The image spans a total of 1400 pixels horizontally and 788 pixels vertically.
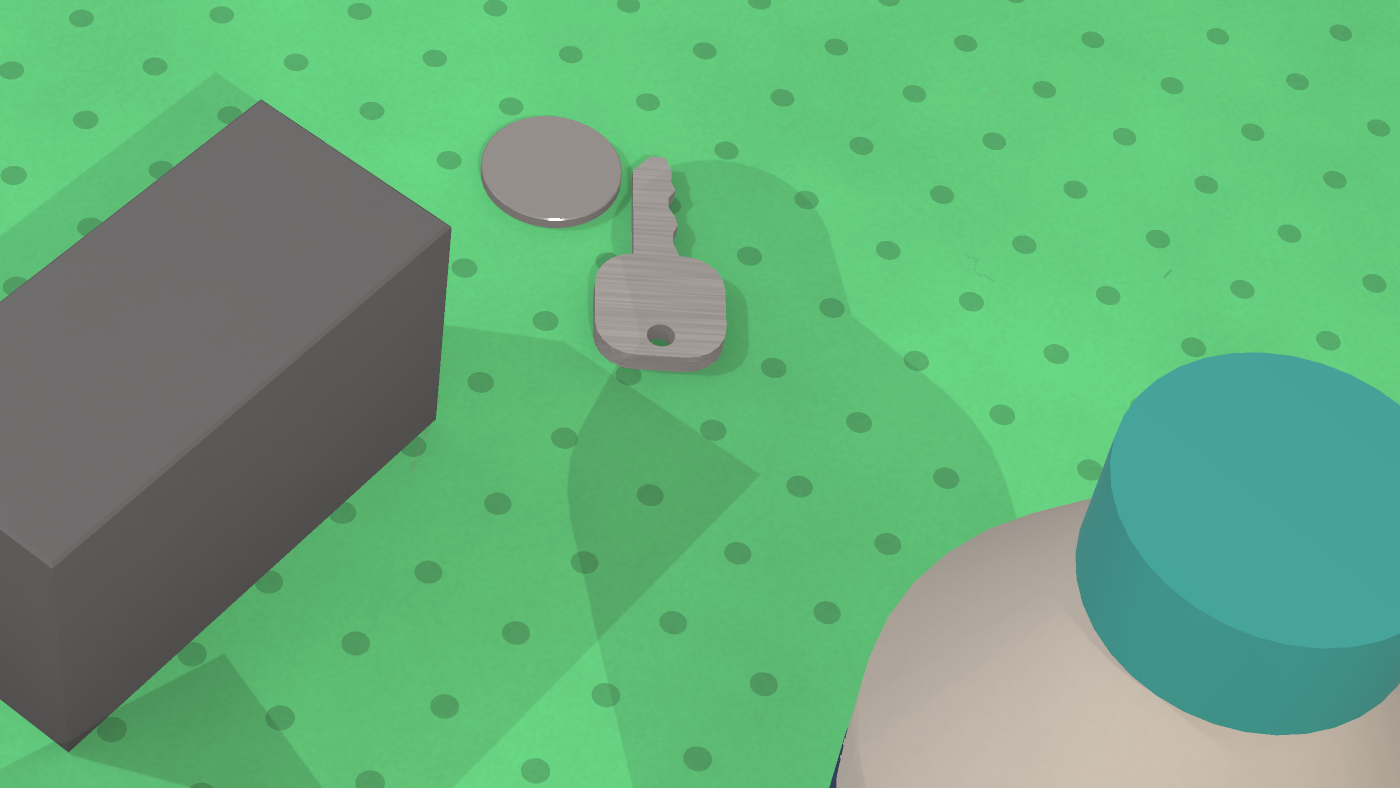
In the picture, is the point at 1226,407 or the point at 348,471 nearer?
the point at 1226,407

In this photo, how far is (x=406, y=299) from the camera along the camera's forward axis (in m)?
0.377

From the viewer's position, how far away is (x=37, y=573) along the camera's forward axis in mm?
341

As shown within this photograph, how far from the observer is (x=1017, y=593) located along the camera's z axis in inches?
10.34

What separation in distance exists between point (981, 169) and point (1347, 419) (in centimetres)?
20.4

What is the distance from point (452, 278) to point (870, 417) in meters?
0.063

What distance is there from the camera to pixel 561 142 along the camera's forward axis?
0.440 meters

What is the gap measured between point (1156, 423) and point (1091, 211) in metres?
0.204

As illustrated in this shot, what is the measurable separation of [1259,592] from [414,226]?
16.4cm

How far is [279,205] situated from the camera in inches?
14.74

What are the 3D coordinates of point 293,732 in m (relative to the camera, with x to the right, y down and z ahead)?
(-0.051, 0.043, 0.375)

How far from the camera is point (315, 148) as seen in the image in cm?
38.1

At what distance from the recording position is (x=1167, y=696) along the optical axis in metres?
0.244

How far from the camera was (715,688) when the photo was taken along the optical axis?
1.267 ft

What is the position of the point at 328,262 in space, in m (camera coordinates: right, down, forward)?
(-0.046, -0.016, 0.370)

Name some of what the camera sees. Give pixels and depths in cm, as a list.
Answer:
- key (657, 289): 42.3 cm

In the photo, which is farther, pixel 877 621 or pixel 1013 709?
pixel 877 621
